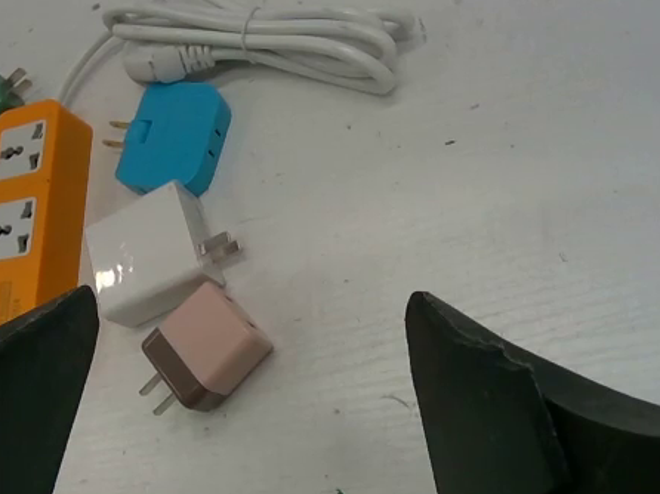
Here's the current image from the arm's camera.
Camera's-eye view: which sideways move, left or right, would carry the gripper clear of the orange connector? Right
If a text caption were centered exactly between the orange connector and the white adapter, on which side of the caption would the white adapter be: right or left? Right
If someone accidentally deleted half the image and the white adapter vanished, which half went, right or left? Left
